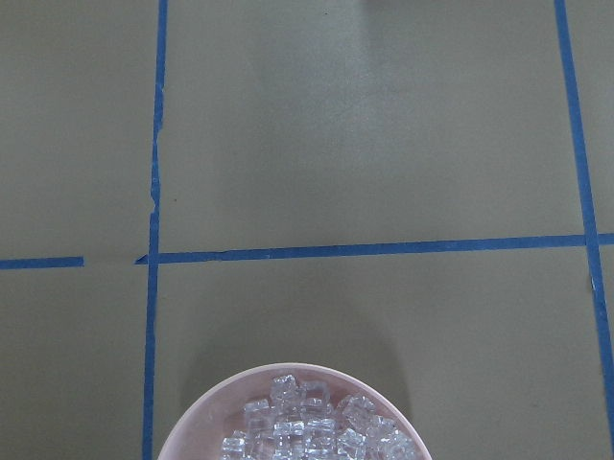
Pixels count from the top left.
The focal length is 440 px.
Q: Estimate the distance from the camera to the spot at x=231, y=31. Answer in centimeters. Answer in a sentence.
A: From where the picture was taken, the spot at x=231, y=31 is about 46.5 cm away.
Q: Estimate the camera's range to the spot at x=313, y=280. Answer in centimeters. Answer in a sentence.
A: The camera is separated from the spot at x=313, y=280 by 41.5 cm.
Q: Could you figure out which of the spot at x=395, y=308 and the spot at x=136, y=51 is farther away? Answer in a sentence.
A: Of the spot at x=395, y=308 and the spot at x=136, y=51, the one with the larger depth is the spot at x=136, y=51.
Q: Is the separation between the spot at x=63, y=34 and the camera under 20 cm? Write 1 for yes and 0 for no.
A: 0
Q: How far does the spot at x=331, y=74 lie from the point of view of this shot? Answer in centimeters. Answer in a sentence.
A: Judging by eye, the spot at x=331, y=74 is 44.5 cm from the camera.
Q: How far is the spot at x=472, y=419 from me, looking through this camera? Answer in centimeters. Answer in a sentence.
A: The photo places the spot at x=472, y=419 at a depth of 38.2 cm.
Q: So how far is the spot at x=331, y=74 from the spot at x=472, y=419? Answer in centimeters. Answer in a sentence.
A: The spot at x=472, y=419 lies at a distance from the spot at x=331, y=74 of about 34.7 cm.
